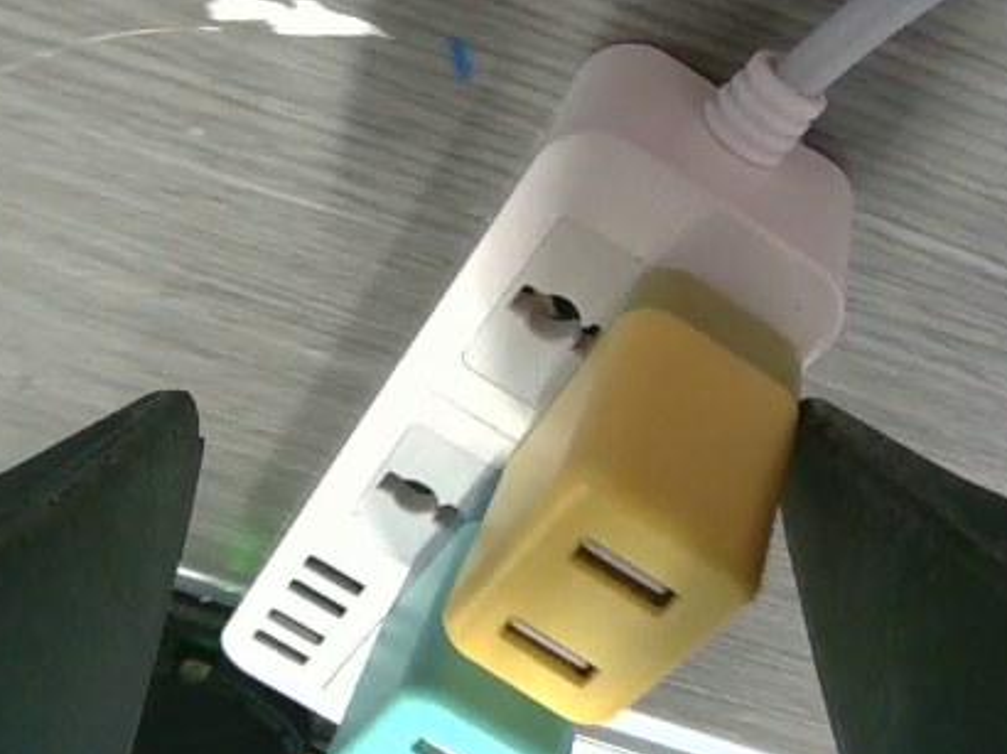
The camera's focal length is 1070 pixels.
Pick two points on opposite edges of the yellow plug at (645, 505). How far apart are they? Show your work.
Actual size ≈ 5.6 cm
Edge pixels: (520, 689), (768, 327)
Size in the image = √((768 − 520)² + (689 − 327)²) = 439 px
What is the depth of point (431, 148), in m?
0.18
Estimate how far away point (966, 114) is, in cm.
16.1
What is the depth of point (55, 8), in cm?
17.4
